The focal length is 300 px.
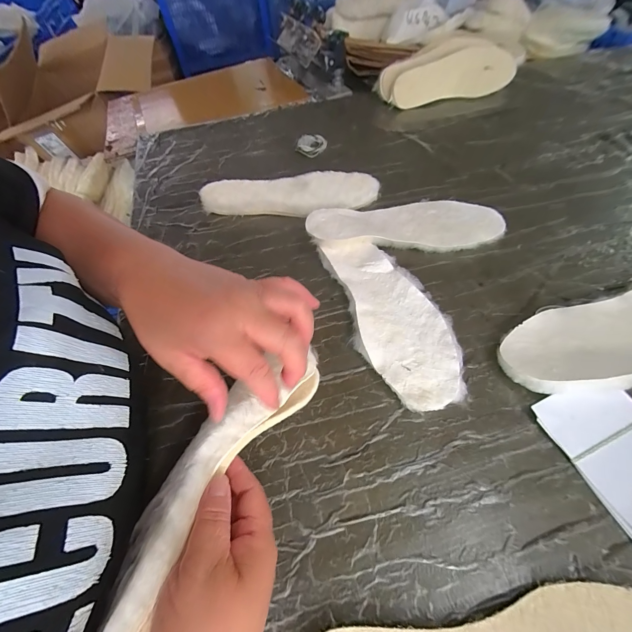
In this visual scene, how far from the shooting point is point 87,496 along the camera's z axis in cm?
16.8

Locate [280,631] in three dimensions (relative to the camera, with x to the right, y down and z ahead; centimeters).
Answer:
(-2.5, 22.6, 21.8)

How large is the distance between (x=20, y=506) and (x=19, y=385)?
60mm

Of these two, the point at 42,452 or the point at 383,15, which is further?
the point at 383,15

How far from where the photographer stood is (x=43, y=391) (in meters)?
0.172

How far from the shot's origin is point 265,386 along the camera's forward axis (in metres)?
0.205

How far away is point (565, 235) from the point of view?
0.427 metres

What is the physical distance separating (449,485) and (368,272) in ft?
0.795

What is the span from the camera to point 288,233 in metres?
0.452

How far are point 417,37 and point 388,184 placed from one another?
0.657 m

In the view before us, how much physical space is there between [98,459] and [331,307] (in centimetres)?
26.5

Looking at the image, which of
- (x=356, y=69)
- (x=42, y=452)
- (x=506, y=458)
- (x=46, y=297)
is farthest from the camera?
(x=356, y=69)

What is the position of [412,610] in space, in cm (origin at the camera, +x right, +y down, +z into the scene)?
(7.0, 21.5, 22.1)

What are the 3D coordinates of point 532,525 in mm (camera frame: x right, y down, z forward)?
(176, 170, 246)

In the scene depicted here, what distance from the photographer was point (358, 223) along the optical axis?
0.425 m

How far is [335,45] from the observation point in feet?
2.188

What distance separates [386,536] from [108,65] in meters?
1.597

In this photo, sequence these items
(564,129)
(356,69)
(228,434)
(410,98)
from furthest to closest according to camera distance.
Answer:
(356,69)
(410,98)
(564,129)
(228,434)

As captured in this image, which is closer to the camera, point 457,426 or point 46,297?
point 46,297

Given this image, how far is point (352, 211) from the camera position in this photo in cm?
44.0

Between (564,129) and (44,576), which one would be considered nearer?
(44,576)

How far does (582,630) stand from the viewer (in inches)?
7.96

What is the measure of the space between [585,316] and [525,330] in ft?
0.235
